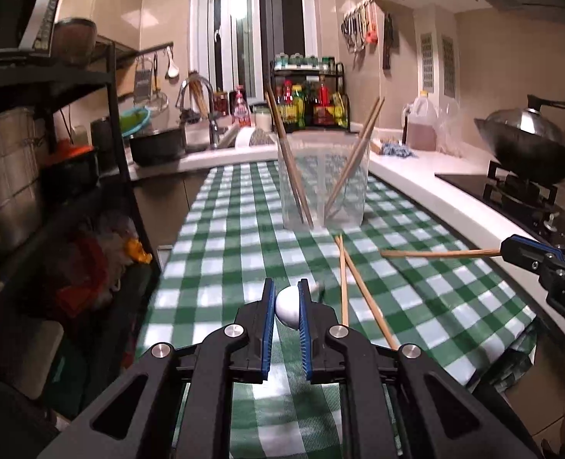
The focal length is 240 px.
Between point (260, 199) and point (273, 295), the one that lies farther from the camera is point (260, 199).
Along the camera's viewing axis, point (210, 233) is 404 mm out.
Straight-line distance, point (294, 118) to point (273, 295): 1188 mm.
